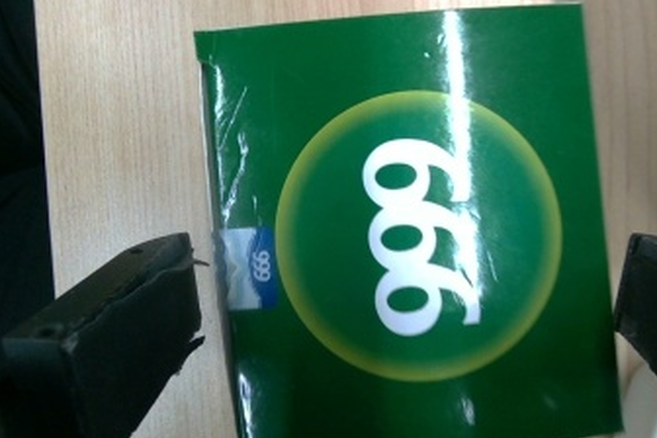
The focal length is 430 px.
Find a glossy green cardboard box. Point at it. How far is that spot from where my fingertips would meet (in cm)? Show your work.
Where the fingertips would meet: at (404, 247), depth: about 11.2 cm
Glossy green cardboard box: at (409, 237), depth: about 7.9 cm
Ahead = object depth - fingertip depth = 7.9 - 11.2 = -3.3 cm
Right of the fingertips: about -0.2 cm
Down from the fingertips: about -0.4 cm
Straight-line distance = sqrt(ahead^2 + right^2 + down^2) = sqrt((-3.3)^2 + (-0.2)^2 + (-0.4)^2) = 3.3 cm
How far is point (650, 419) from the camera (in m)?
0.16
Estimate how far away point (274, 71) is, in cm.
7.9
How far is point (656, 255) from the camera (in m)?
0.07
